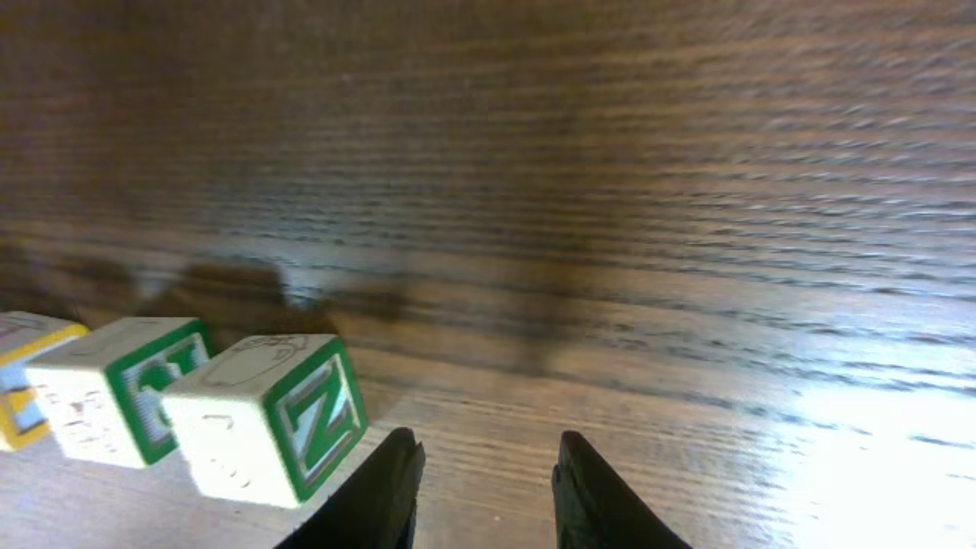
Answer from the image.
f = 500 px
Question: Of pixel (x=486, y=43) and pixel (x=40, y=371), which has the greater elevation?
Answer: pixel (x=40, y=371)

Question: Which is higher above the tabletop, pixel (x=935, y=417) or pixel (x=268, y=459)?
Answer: pixel (x=268, y=459)

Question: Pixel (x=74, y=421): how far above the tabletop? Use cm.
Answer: 3.1 cm

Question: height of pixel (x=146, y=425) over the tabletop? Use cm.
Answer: 2.6 cm

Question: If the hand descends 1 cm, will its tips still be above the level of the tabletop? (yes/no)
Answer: yes

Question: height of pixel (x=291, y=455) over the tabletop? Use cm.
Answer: 2.8 cm

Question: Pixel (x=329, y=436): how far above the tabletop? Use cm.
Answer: 1.6 cm

